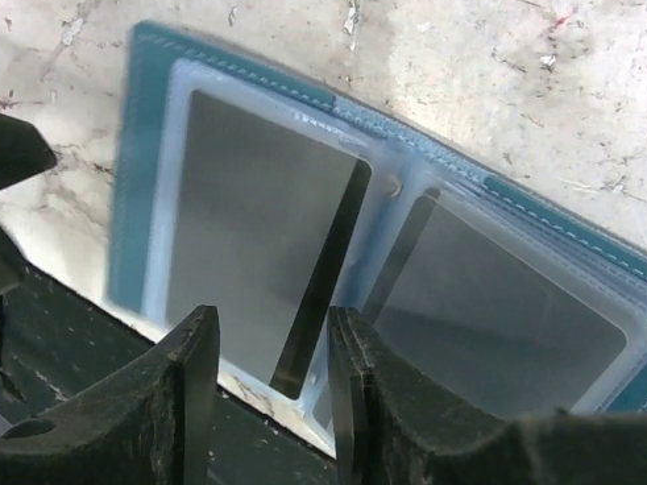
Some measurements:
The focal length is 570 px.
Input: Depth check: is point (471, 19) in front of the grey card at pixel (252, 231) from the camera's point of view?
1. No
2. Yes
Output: 2. Yes
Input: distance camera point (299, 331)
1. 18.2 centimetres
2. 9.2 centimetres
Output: 1. 18.2 centimetres
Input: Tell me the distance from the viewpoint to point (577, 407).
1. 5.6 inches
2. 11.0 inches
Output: 1. 5.6 inches
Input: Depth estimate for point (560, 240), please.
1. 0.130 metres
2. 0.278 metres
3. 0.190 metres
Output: 1. 0.130 metres
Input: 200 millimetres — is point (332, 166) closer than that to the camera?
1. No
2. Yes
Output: 2. Yes
